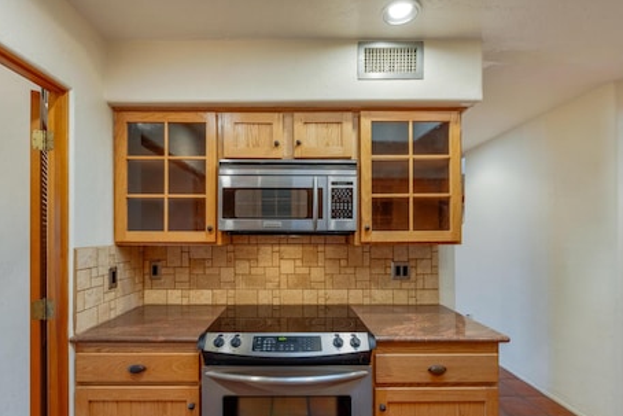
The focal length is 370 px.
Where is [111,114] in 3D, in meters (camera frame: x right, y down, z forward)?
(-1.10, -0.51, 1.99)

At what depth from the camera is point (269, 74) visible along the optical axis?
2005 mm

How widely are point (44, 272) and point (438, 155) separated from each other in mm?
2013

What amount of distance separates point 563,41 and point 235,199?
190cm

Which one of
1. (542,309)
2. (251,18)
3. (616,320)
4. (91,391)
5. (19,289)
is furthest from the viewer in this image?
(542,309)

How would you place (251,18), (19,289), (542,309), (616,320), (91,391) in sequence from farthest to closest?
(542,309)
(616,320)
(19,289)
(251,18)
(91,391)

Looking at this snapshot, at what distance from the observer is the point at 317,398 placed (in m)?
1.59

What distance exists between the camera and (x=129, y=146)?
2.00 m

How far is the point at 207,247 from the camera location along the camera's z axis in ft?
7.49

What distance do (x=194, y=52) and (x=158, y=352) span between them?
60.1 inches

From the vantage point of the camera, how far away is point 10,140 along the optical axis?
2219 millimetres

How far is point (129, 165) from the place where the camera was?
1995 millimetres

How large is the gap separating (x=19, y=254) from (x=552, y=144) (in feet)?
13.2

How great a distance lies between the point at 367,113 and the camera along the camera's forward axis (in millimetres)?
2089

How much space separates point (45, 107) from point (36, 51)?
0.26 metres

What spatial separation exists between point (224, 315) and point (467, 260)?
3.51 metres

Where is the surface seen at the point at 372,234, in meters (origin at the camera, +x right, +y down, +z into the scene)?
(0.32, 0.15, 2.05)

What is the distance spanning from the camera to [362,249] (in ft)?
7.79

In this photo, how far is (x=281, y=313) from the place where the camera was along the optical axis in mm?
2034

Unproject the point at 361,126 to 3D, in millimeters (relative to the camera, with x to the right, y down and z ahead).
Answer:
(262, -433, 2085)

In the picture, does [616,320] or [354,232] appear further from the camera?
[616,320]

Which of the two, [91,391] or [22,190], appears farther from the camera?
[22,190]

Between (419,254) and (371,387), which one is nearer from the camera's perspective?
(371,387)
